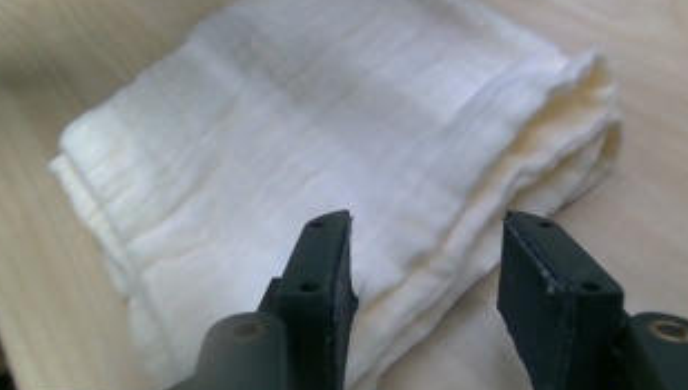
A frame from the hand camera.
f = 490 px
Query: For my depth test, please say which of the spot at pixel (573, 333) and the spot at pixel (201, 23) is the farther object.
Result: the spot at pixel (201, 23)
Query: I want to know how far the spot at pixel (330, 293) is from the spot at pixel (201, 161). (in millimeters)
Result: 119 millimetres
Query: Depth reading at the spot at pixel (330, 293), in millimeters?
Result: 73 millimetres
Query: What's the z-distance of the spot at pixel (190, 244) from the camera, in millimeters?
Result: 154 millimetres
